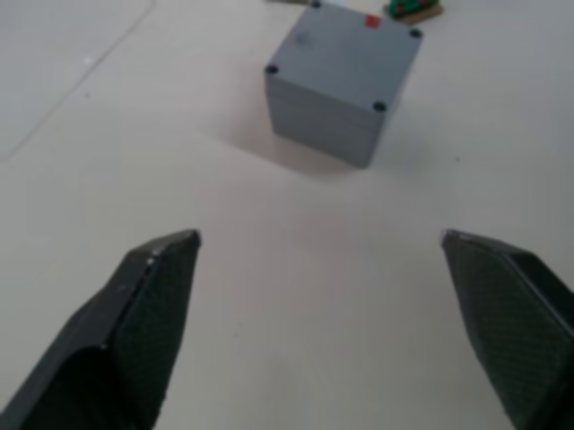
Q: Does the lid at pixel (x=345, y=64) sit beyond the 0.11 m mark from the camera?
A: Yes
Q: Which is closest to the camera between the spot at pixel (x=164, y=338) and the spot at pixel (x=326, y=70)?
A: The spot at pixel (x=164, y=338)
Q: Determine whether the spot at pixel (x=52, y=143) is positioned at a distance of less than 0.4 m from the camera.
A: Yes
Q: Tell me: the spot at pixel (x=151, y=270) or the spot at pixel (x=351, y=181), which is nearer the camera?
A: The spot at pixel (x=151, y=270)
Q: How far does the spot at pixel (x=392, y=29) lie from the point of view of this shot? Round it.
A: 0.22 m
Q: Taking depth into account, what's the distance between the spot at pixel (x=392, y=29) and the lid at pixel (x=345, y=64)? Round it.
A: 0.04 m
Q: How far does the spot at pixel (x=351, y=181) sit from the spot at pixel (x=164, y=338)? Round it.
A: 0.19 m
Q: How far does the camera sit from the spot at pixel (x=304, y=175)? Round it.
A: 0.24 m
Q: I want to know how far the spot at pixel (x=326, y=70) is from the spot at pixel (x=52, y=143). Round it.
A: 0.22 m
